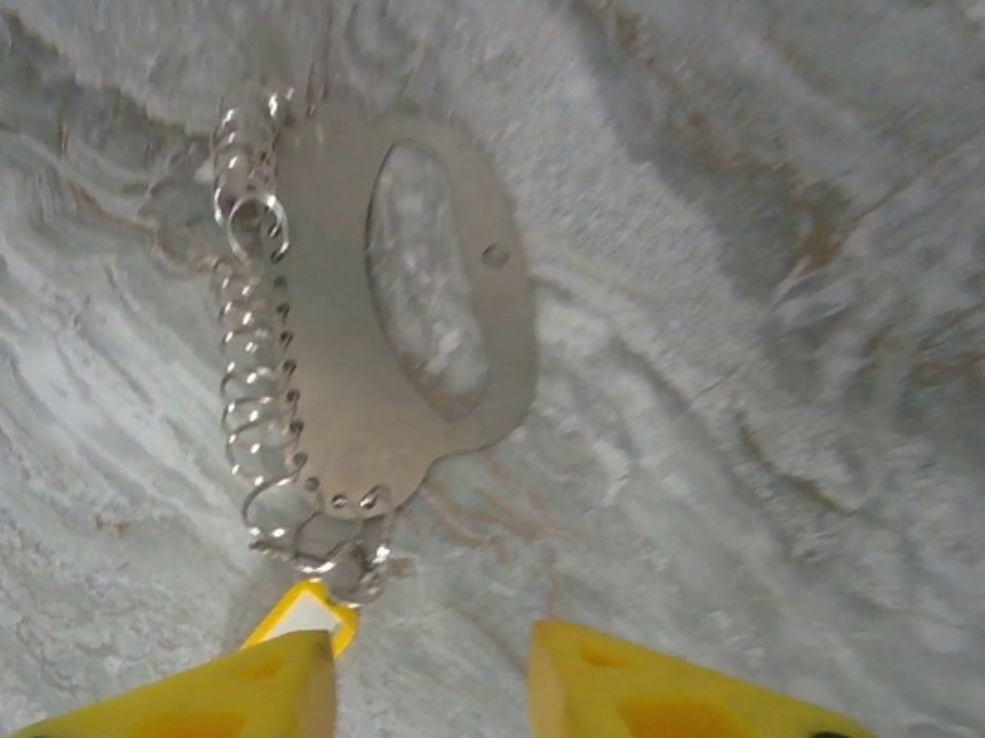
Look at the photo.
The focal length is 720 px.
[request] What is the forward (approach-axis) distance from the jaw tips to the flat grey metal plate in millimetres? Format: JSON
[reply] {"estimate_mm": 149}
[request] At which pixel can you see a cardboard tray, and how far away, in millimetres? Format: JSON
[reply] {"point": null, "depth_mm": null}
